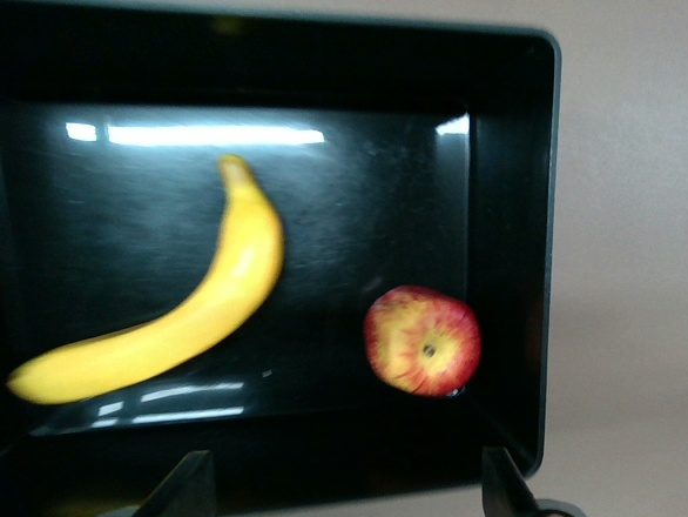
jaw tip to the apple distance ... 12.5 cm
